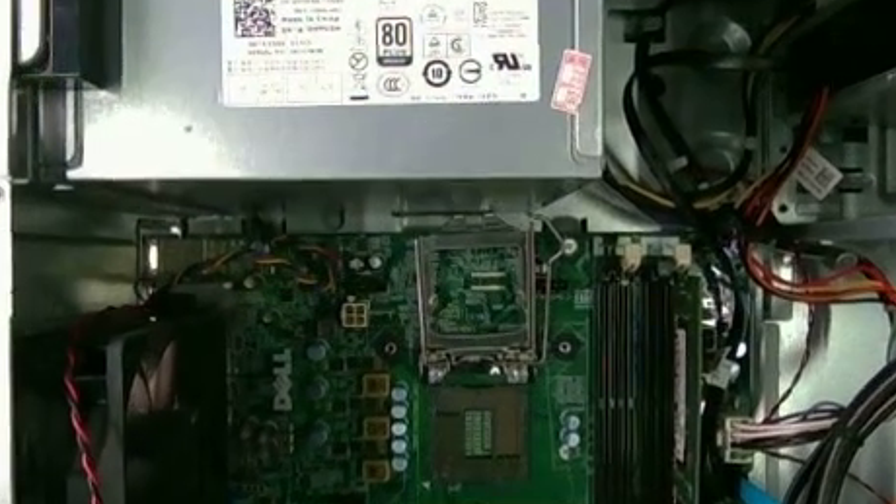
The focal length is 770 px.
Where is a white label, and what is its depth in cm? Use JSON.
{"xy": [361, 30], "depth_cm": 18.8}
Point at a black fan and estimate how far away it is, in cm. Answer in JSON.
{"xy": [127, 460], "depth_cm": 19.1}
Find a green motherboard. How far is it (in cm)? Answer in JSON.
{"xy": [302, 440], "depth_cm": 33.1}
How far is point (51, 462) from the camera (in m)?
0.185
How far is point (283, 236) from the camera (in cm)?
33.0
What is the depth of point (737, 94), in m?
0.342
